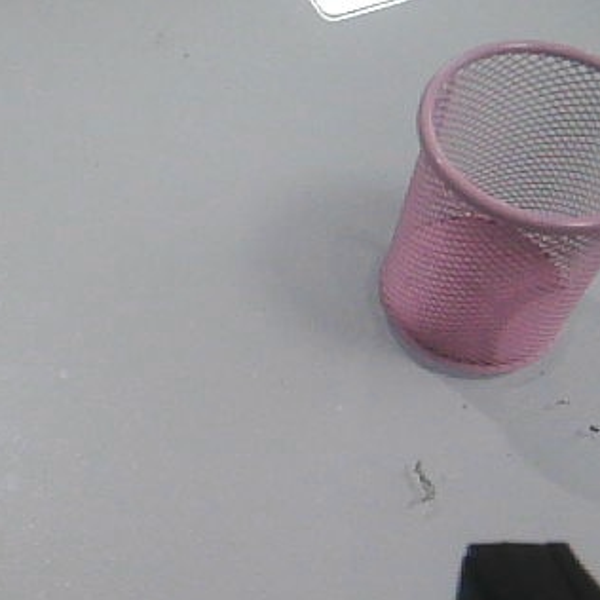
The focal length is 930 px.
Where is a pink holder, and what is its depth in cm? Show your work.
Pixel: (545, 147)
Edges: (490, 373), (568, 48)
Size in the image = √((568 − 490)² + (373 − 48)²) = 334 px
Actual size ≈ 12.5 cm
Distance from the camera = focal length × actual size ÷ size in the image = 930 × 12.5 ÷ 334 = 34.8 cm
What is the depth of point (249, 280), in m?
0.406
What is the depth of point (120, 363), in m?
0.382
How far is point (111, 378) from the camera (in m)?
0.378
